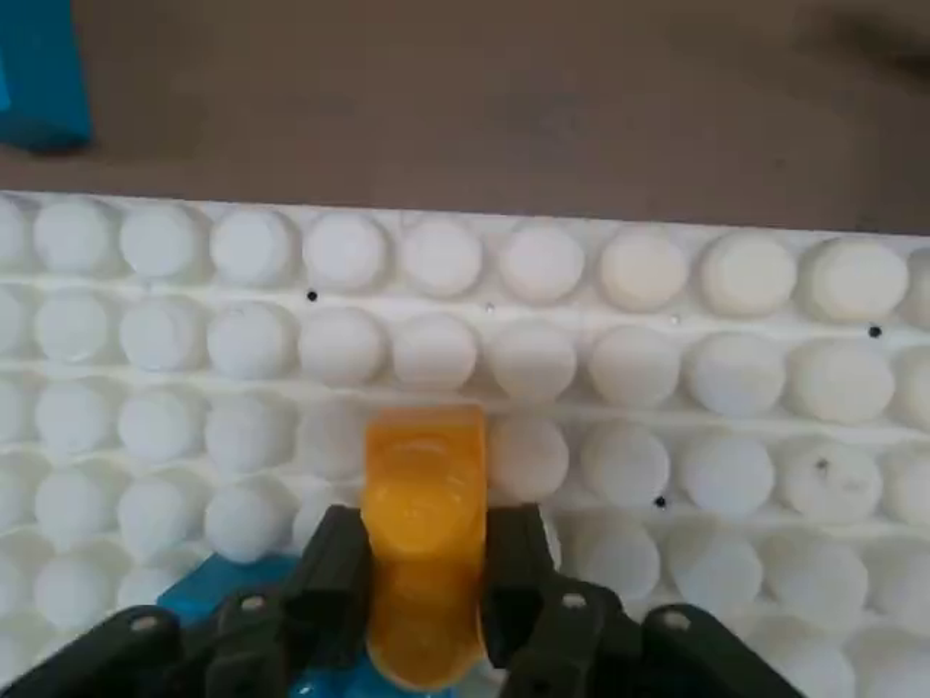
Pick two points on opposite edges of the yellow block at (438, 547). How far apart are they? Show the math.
Physical size: about 2.5 cm
Opposite edges: (369, 547), (484, 547)
Apparent size = 484 - 369 = 115 px
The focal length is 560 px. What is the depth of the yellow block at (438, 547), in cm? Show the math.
Distance from the camera = focal length * physical size / apparent size = 560 * 2.5 / 115 = 12.2 cm
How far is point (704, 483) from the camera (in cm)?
17.4
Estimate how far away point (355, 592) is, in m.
0.11
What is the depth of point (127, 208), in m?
0.20
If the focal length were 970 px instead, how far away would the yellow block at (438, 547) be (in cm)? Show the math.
Distance from the camera = focal length * physical size / apparent size = 970 * 2.5 / 115 = 21.1 cm
